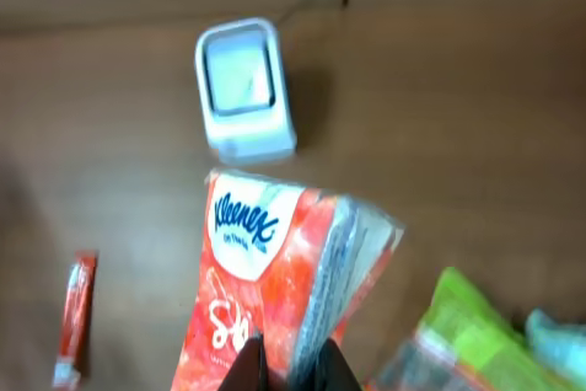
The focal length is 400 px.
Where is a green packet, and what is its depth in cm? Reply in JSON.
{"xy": [487, 346], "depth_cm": 34.0}
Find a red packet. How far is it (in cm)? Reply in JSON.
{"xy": [82, 269], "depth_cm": 48.3}
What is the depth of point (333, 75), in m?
0.476
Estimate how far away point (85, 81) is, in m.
0.554
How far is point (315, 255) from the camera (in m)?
0.085
